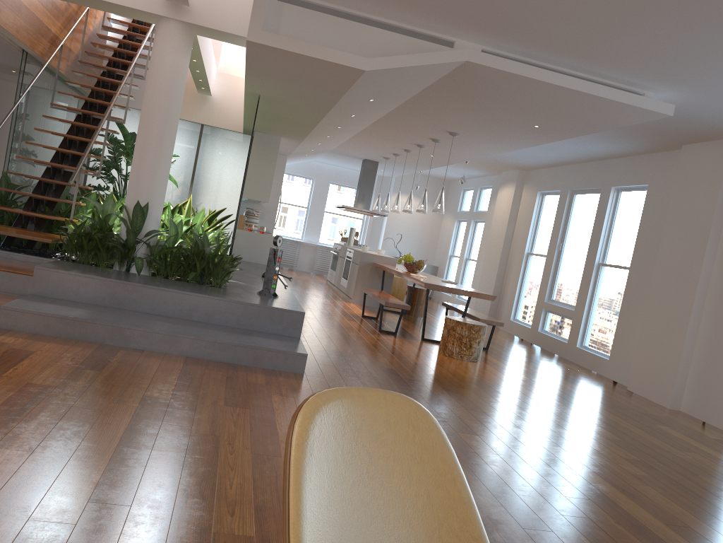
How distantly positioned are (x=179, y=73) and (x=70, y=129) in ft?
7.40

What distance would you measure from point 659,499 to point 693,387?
3.16 metres

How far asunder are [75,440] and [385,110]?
523 centimetres

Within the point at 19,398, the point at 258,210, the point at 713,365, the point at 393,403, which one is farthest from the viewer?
the point at 258,210

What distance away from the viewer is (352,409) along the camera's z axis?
4.60ft

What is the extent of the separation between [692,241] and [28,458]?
614cm

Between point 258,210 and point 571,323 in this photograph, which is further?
point 258,210

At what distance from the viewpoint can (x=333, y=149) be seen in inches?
454

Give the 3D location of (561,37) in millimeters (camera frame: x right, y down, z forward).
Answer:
(1393, -1629, 4357)

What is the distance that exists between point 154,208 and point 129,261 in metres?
0.51

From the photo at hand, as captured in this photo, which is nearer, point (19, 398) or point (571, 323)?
point (19, 398)

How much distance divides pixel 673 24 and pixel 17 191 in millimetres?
5600

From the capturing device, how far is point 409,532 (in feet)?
4.49

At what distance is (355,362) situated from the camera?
5.41 meters

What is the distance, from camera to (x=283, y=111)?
700 centimetres

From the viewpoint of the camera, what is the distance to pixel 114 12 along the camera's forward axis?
5512 mm

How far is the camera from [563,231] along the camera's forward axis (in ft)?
30.2

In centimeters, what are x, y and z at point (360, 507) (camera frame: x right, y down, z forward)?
(0, 50, 132)

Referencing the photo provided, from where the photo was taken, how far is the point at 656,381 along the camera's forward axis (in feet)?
21.2

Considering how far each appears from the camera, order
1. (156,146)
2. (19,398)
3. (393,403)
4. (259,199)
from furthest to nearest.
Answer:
1. (259,199)
2. (156,146)
3. (19,398)
4. (393,403)

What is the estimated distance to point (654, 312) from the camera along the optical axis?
6681 mm

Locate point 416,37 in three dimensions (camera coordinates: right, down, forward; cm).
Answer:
(42, -179, 479)

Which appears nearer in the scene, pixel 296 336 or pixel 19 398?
pixel 19 398
